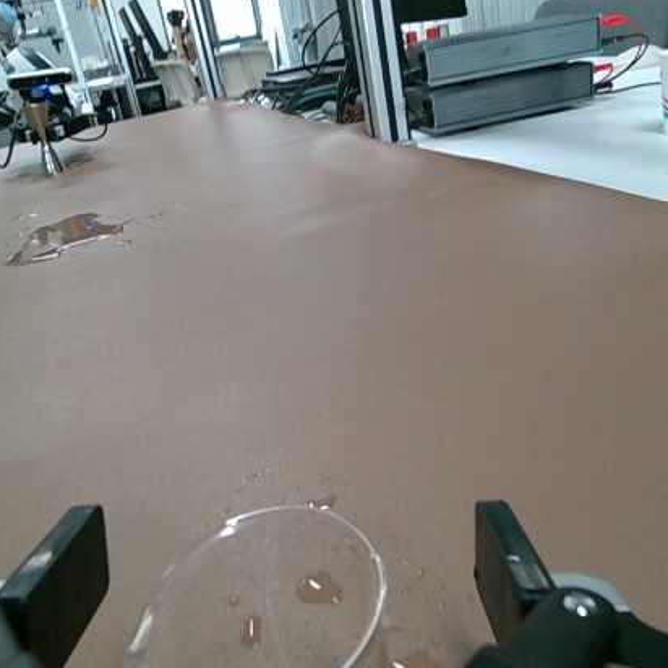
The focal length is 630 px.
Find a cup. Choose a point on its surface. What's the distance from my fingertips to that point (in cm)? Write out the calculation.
Where the fingertips would meet: pixel (293, 509), depth ≈ 16.4 cm
Cup: pixel (286, 590), depth ≈ 20.1 cm
Forward = object depth − fingertip depth = 20.1 − 16.4 = 3.7 cm
Right of the fingertips ≈ -0.5 cm
Down from the fingertips ≈ 4.0 cm
Straight-line distance = √(forward² + right² + down²) = √(3.7² + (-0.5)² + 4.0²) = 5.5 cm
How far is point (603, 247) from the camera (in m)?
0.404
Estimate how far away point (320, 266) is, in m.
0.458
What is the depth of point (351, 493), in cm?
23.7
